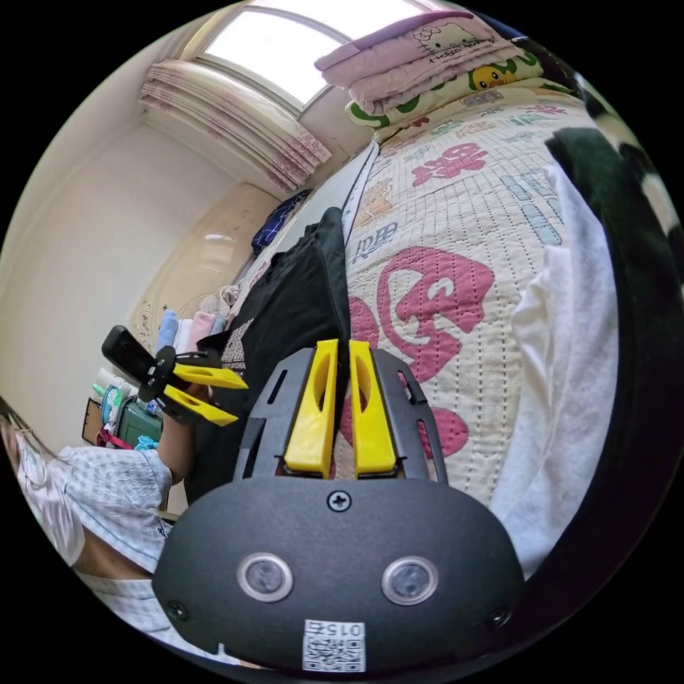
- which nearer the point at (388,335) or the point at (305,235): the point at (388,335)
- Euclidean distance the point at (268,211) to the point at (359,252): 2140 mm
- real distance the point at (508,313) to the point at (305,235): 483 mm
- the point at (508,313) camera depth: 102 mm
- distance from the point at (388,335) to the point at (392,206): 249 mm
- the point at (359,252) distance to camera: 281 mm
